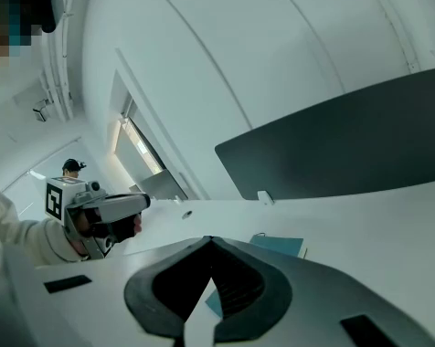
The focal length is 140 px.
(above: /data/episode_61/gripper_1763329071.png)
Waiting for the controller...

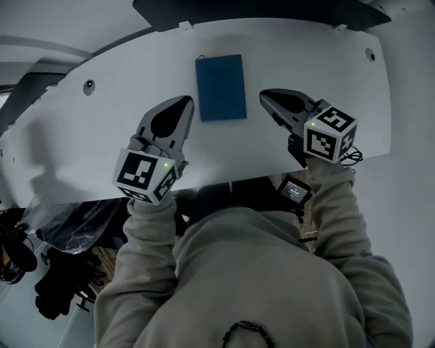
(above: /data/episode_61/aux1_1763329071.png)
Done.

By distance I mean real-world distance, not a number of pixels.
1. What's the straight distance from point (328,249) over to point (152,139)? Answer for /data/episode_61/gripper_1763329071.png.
Measured point to point, point (328,249) and point (152,139) are 145.5 centimetres apart.
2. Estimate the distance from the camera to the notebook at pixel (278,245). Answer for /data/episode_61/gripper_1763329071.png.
Looking through the camera, the notebook at pixel (278,245) is about 27.7 centimetres away.
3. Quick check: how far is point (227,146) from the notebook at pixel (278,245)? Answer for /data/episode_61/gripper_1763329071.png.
Going straight from point (227,146) to the notebook at pixel (278,245) covers 30.1 centimetres.
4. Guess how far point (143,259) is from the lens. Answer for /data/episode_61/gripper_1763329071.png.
Point (143,259) is at a depth of 6.3 centimetres.
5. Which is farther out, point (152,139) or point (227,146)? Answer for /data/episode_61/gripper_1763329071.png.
Out of point (152,139) and point (227,146), the one further from the camera is point (152,139).
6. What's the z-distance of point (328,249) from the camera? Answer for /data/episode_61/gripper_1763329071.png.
Measured from the camera, point (328,249) is 22.8 centimetres away.
